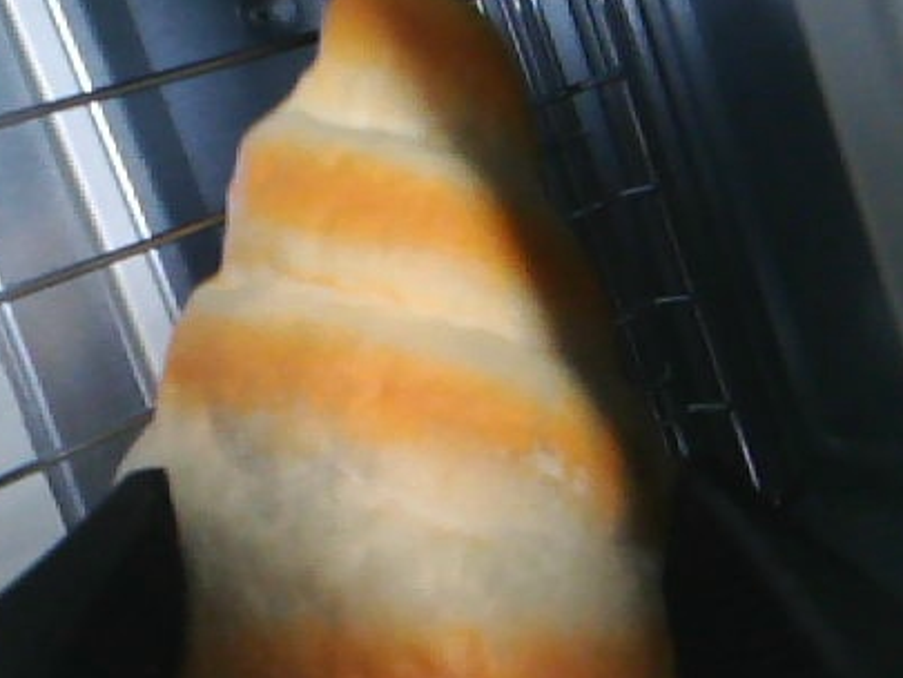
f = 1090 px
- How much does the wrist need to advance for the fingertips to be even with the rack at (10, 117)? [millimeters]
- Approx. 97mm
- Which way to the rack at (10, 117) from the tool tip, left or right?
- Left
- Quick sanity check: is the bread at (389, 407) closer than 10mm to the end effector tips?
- No
